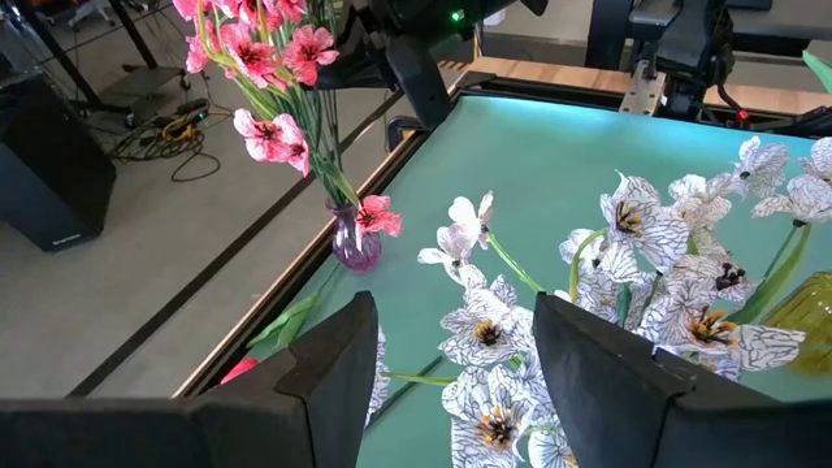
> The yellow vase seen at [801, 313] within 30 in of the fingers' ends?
yes
